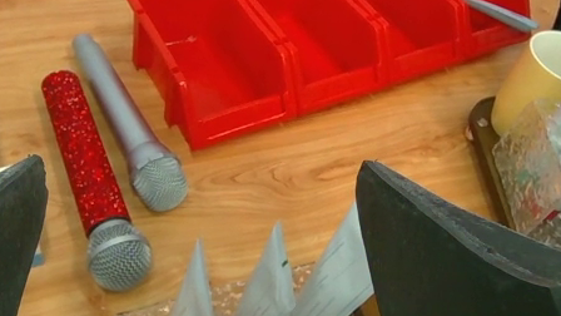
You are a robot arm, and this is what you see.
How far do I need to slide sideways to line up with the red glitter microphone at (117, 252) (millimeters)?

67 mm to the left.

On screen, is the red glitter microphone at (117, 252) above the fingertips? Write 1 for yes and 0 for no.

0.

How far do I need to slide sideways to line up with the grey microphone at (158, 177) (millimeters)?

41 mm to the left.

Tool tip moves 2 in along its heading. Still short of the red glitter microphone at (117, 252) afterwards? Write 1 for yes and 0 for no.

1

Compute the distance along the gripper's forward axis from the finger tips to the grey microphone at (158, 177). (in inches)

Roughly 6.5 in.

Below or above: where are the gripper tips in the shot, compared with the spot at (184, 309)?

Above.

